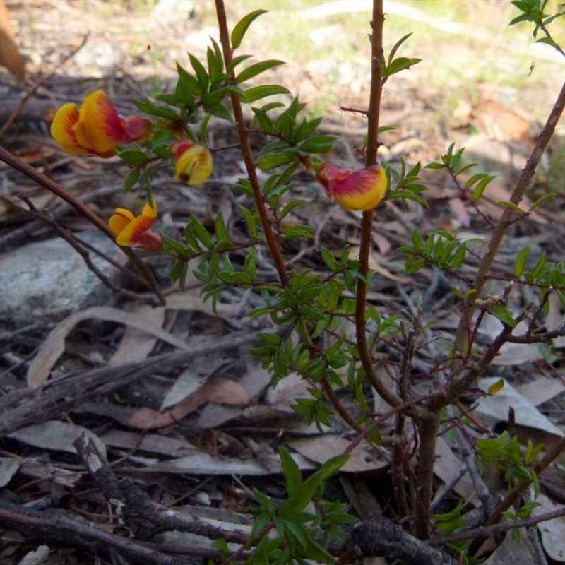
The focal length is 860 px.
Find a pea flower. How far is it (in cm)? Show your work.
Location: (96, 127)
Opposite edges: (51, 126), (150, 128)
Span in the image = sqrt((150 - 51)^2 + (128 - 126)^2) = 99 px
Actual span: about 1.6 cm
Depth = focal length * actual span / span in the image = 860 * 1.6 / 99 = 13.9 cm
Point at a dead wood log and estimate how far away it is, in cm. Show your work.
Location: (146, 508)
Opposite edges: (74, 445), (244, 542)
Span in the image = sqrt((244 - 74)^2 + (542 - 445)^2) = 196 px
Actual span: about 4.1 cm
Depth = focal length * actual span / span in the image = 860 * 4.1 / 196 = 18.0 cm
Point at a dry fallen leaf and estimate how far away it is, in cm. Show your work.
Location: (68, 325)
Opposite edges: (30, 364), (159, 327)
Span in the image = sqrt((159 - 30)^2 + (364 - 327)^2) = 134 px
Actual span: about 4.0 cm
Depth = focal length * actual span / span in the image = 860 * 4.0 / 134 = 25.7 cm
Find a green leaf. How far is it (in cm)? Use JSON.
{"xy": [257, 69], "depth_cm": 13.5}
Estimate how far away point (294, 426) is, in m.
0.232
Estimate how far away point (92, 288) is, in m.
0.270
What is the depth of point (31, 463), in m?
0.213
